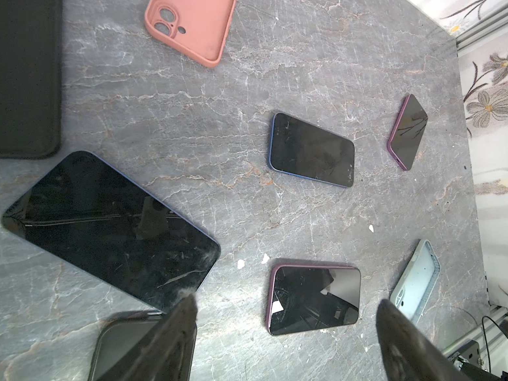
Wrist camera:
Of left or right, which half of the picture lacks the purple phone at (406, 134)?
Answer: Left
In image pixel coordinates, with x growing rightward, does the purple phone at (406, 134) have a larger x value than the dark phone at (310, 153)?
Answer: Yes
